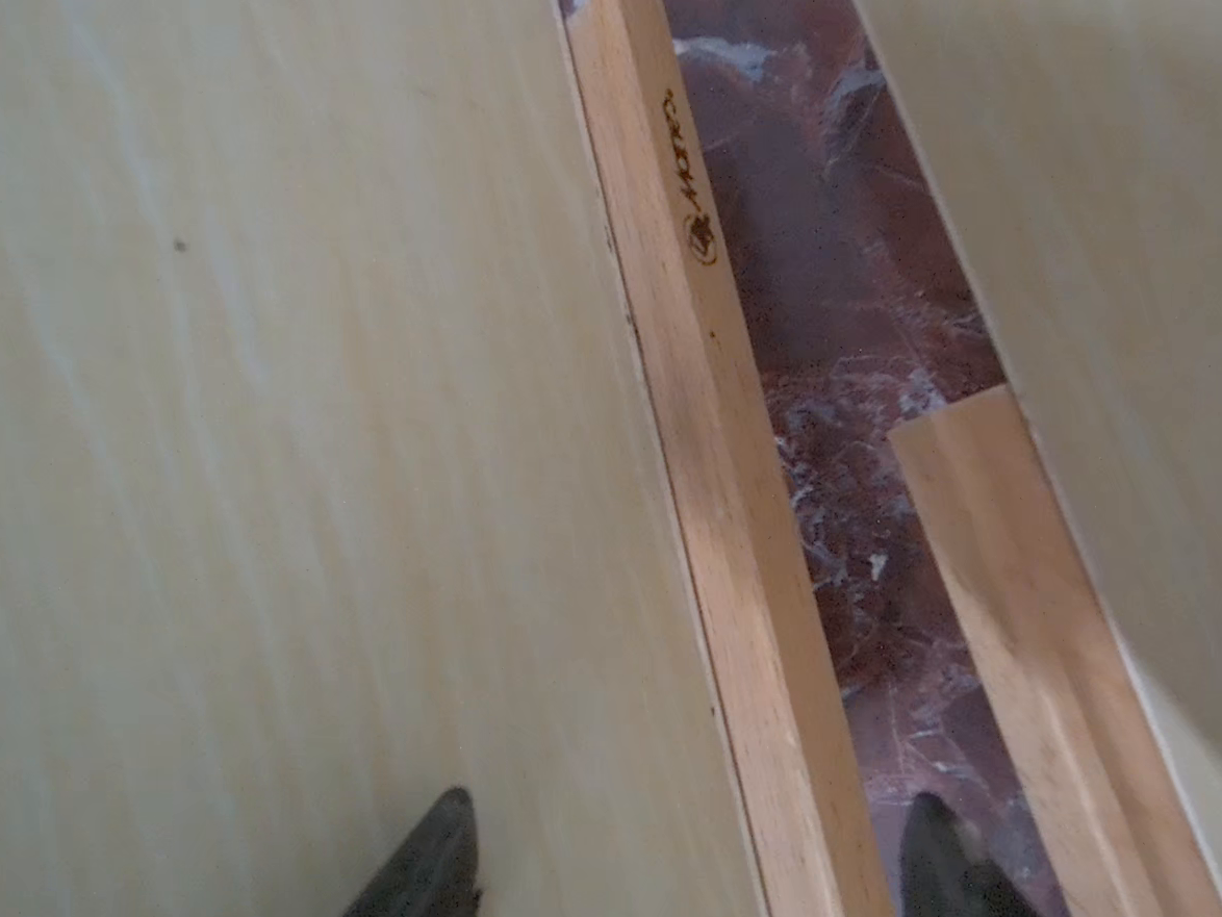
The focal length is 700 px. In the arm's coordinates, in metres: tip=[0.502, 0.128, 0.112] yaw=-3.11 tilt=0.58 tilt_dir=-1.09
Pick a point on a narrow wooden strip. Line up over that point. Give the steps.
Narrow wooden strip: at (750, 579)
Going straight down, the gripper lands at: (744, 722)
Error right in the picture ≈ 0.002 m
Error up in the picture ≈ 0.025 m
Picture right, in the arm's axes = (cos(yaw), sin(yaw)) = (cos(-3.11), sin(-3.11)) = (-1.000, -0.032)
Picture up, in the arm's axes = (-sin(yaw), cos(yaw)) = (0.032, -1.000)
Move = error right · picture right + error up · picture up = 0.002 · (-1.000, -0.032) + 0.025 · (0.032, -1.000) = (-0.001, -0.025) m
Goal = tip + move = (0.502, 0.128) + (-0.001, -0.025) = (0.501, 0.103) m
Length of the move = √((-0.001)² + (-0.025)²) = 0.025 m
Already lined up (within 0.02 m)? 0.025 ≥ 0.02, so no
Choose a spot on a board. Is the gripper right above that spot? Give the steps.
Board: at (196, 549)
Going straight down, the gripper lands at: (744, 722)
Error right in the picture ≈ -0.051 m
Error up in the picture ≈ 0.036 m
Picture right, in the arm's axes = (cos(yaw), sin(yaw)) = (cos(-3.11), sin(-3.11)) = (-1.000, -0.032)
Picture up, in the arm's axes = (-sin(yaw), cos(yaw)) = (0.032, -1.000)
Move = error right · picture right + error up · picture up = -0.051 · (-1.000, -0.032) + 0.036 · (0.032, -1.000) = (0.052, -0.034) m
Goal = tip + move = (0.502, 0.128) + (0.052, -0.034) = (0.554, 0.094) m
Length of the move = √(0.052² + (-0.034)²) = 0.062 m
Lined up (within 0.02 m)? 0.062 ≥ 0.02, so no
